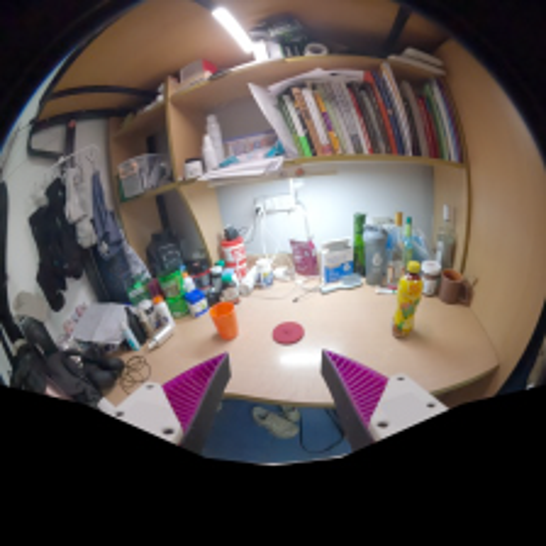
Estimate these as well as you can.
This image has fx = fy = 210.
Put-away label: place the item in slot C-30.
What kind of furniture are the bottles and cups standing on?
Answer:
They are standing on a light wooden desk with shelves above it.
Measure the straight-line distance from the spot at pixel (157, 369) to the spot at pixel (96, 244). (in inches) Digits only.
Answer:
22.8
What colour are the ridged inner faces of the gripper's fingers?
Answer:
The ridged inner faces are purple-magenta.
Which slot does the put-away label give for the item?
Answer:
Slot C-30
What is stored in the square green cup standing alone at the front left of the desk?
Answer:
That cup is round and orange, not square and green.
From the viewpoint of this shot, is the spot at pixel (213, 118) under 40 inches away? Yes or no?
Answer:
yes
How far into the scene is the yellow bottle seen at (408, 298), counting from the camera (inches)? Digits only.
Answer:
16.5
